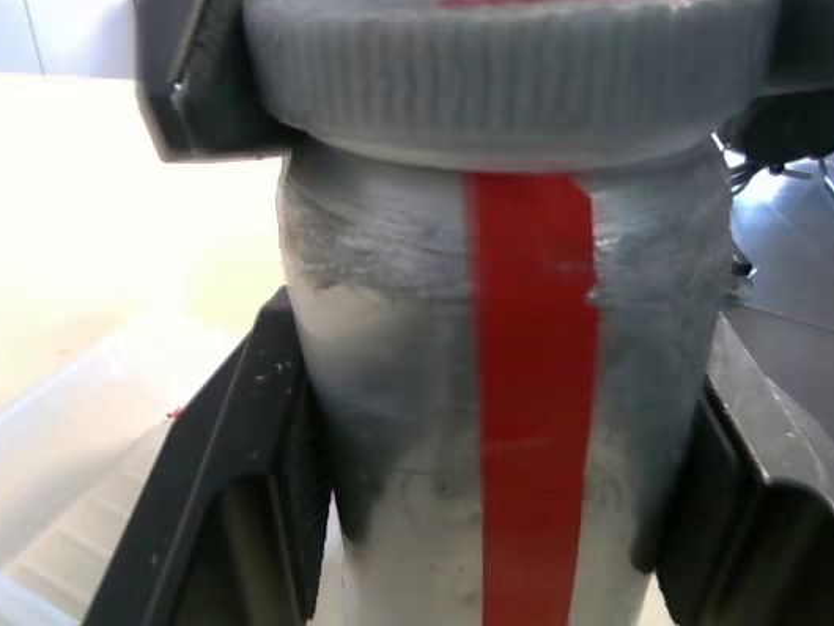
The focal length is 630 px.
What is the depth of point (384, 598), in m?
0.074
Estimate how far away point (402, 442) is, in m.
0.060
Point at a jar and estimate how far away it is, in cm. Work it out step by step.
Location: (532, 392)
Edge pixels: (287, 285), (723, 285)
Span in pixels = 723 - 287 = 436 px
True span: about 4.2 cm
Distance = focal length * true span / span in pixels = 630 * 4.2 / 436 = 6.1 cm
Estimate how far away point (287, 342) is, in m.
0.069
